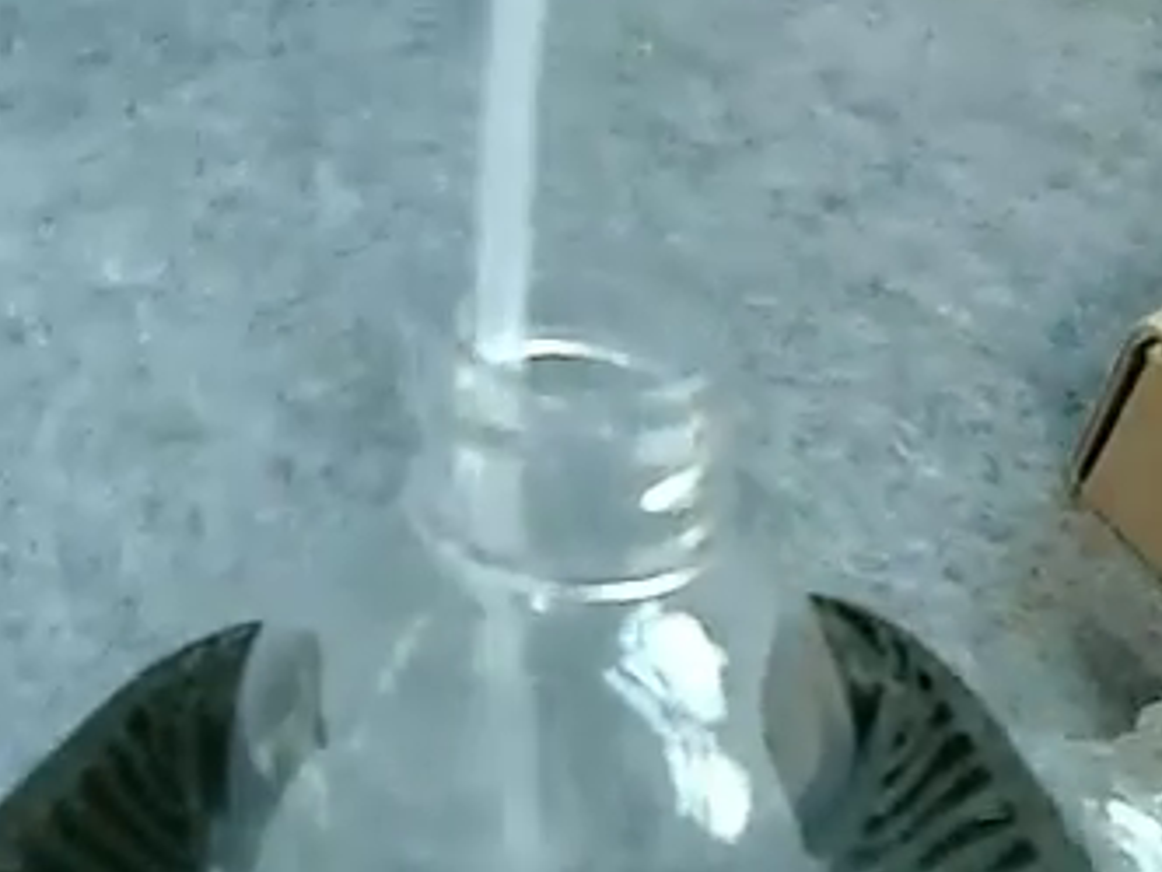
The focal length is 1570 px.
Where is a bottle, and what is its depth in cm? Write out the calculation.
Pixel: (540, 733)
Edge pixels: (236, 751), (848, 751)
Size in pixels = 848 - 236 = 612 px
True size ≈ 4.3 cm
Depth = focal length · true size / size in pixels = 1570 · 4.3 / 612 = 11.0 cm
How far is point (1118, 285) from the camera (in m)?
0.281
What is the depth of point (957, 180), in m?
0.296
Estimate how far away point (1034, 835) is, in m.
0.095
